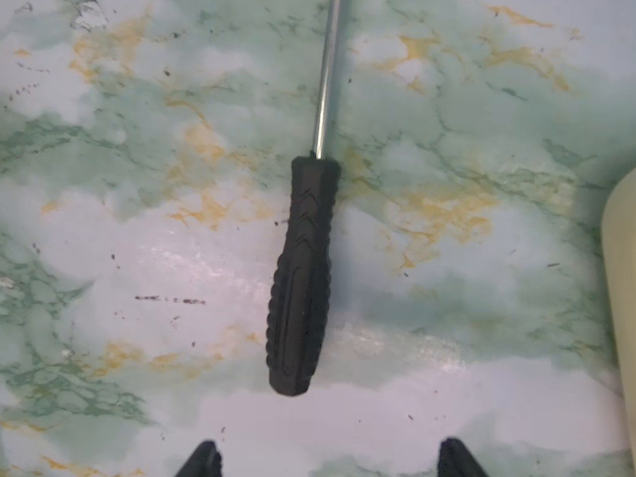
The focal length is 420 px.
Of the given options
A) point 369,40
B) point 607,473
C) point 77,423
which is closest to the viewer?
point 369,40

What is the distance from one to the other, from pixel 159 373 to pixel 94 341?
0.029 m

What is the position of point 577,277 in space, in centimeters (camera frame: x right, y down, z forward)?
(8.3, 1.1, 13.2)

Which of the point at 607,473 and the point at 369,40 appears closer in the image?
the point at 369,40

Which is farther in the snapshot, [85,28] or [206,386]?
[206,386]

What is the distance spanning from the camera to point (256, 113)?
13.5 cm

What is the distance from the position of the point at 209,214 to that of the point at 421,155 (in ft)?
0.243

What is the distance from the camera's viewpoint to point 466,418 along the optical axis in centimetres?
14.9

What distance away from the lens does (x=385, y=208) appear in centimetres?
13.6

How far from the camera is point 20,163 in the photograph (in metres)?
0.152

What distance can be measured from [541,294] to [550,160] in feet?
0.133

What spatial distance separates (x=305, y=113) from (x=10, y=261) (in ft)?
0.418

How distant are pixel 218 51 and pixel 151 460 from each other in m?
0.152

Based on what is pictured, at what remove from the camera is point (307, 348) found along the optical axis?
0.134m

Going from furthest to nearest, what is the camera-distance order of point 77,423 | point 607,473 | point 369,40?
point 77,423 → point 607,473 → point 369,40

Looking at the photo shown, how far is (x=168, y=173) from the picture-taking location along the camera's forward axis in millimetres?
144

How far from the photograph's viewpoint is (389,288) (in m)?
0.142

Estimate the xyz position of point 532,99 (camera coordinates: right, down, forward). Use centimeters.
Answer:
(6.4, -3.9, 12.3)

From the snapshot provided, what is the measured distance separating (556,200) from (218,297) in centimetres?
11.6

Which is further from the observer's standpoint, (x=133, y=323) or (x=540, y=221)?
(x=133, y=323)

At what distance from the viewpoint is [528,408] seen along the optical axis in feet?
0.474

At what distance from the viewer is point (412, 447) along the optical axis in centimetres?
15.4

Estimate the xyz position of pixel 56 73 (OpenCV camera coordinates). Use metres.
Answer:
(-0.090, -0.053, 0.142)
